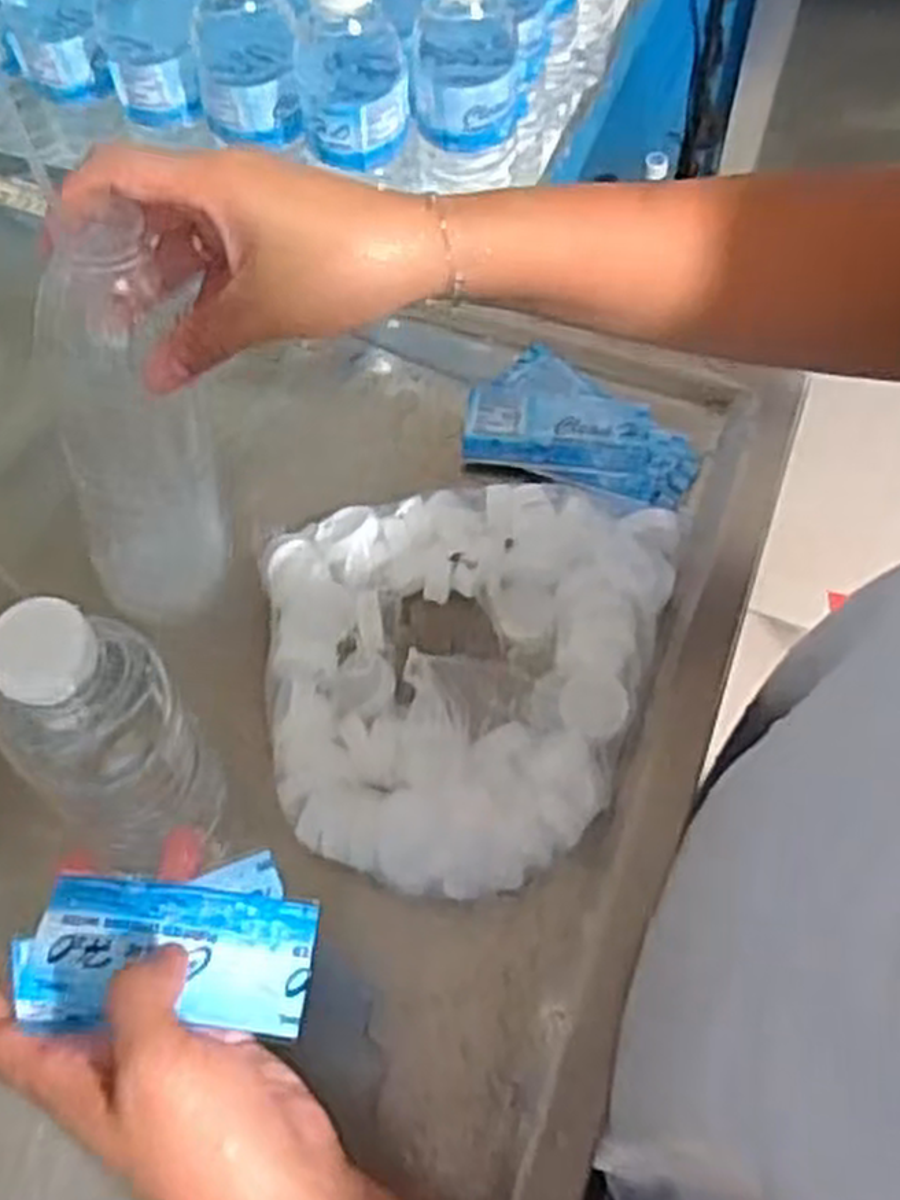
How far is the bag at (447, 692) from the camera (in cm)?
51.7
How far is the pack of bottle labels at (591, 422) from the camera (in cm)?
60.3
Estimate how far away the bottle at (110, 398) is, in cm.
45.7
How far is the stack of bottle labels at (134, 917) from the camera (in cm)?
39.3
